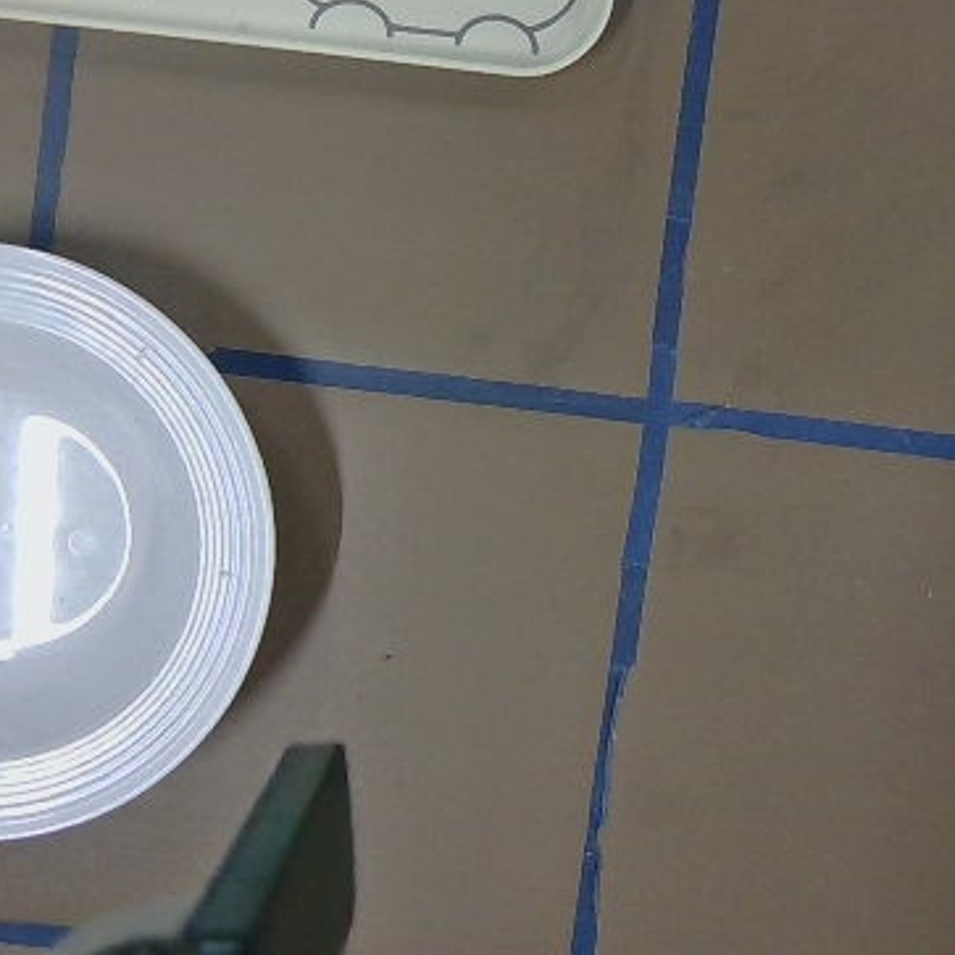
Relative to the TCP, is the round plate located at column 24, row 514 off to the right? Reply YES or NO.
NO.
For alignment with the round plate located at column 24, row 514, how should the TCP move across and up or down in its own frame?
Move the gripper 246 millimeters left and 51 millimeters down.
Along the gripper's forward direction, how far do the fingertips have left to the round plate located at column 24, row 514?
311 millimeters in the pointing direction.
